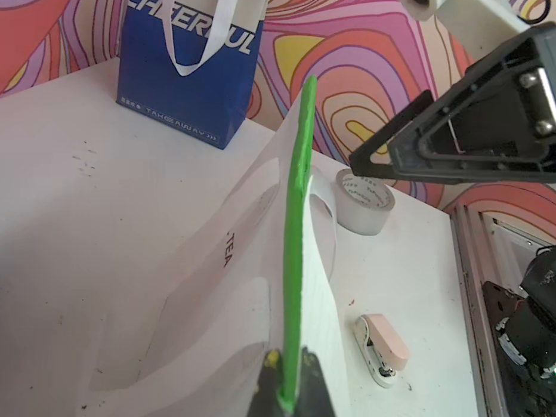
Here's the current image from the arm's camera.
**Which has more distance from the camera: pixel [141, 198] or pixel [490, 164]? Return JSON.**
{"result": "pixel [141, 198]"}

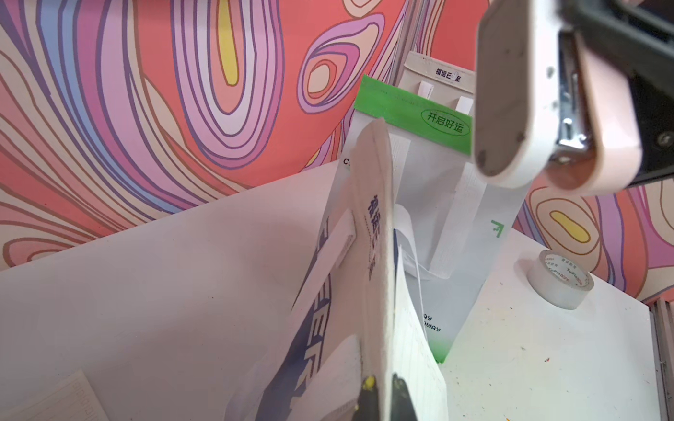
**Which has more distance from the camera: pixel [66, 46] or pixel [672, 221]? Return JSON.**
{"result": "pixel [672, 221]"}

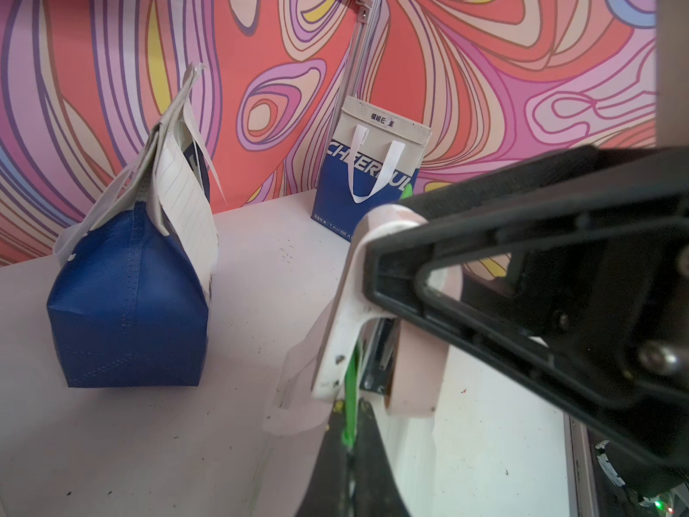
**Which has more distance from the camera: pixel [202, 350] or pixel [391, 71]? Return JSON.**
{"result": "pixel [391, 71]"}

